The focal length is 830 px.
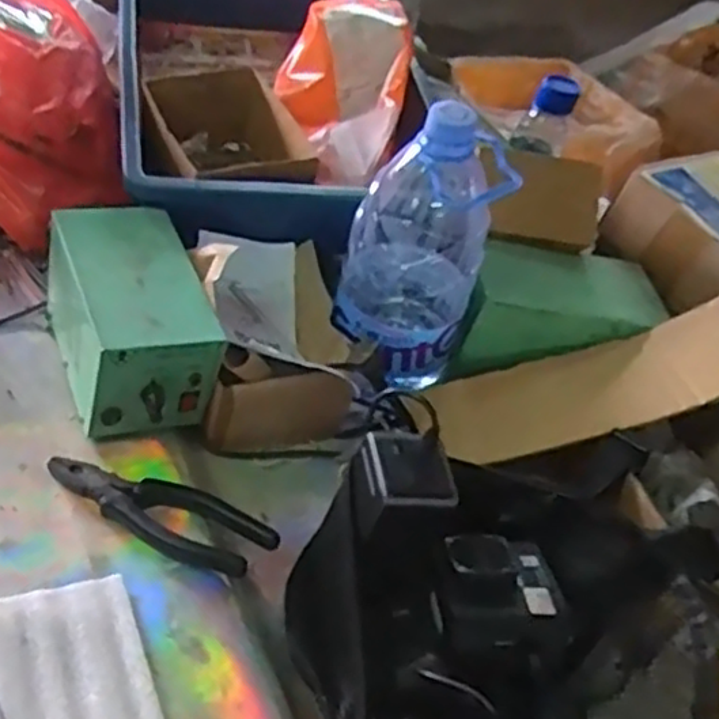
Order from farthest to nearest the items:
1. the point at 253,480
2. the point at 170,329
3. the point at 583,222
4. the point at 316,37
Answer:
the point at 316,37, the point at 583,222, the point at 253,480, the point at 170,329

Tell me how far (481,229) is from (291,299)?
0.17 meters

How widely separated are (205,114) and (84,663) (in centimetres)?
52.1

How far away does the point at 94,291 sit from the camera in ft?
1.89

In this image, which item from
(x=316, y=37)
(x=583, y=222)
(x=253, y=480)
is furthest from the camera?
(x=316, y=37)

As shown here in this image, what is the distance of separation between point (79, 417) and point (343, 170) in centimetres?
33.2

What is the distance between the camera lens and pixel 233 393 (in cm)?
59.3

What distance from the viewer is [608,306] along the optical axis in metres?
0.72

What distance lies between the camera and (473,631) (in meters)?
0.51

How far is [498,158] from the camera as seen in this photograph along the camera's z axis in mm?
585

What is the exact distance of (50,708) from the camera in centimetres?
44.4

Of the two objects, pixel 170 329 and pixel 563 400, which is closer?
pixel 170 329

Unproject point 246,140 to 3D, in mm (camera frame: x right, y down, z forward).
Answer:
(-114, -216, 830)

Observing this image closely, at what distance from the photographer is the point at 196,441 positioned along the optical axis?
2.071 feet

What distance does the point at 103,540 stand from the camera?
538 mm

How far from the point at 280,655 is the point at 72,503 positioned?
0.17 metres

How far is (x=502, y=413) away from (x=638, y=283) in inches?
7.40

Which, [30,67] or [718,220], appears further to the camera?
[718,220]

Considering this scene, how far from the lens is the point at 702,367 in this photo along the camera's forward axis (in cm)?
67.7

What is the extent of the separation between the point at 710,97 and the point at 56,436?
2090 millimetres

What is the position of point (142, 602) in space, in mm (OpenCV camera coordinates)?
(-138, 155, 503)

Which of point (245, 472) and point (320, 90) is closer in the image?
point (245, 472)

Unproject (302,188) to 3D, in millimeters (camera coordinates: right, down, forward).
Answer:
(-50, -142, 702)
